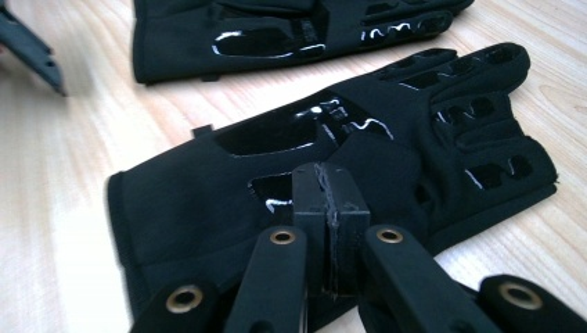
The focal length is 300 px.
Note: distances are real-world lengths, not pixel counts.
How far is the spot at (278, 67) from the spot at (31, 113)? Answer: About 14.3 centimeters.
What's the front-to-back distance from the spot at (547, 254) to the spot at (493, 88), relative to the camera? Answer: 2.6 centimeters, approximately.
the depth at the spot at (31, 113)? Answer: Somewhere near 16.9 centimeters.
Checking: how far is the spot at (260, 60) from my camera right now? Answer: The spot at (260, 60) sits about 17.4 centimeters away.
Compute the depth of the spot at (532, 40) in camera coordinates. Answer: That's 19.6 centimeters.
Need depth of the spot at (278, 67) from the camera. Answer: About 18.3 centimeters.
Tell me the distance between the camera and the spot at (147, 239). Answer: 11.5 centimeters, roughly.
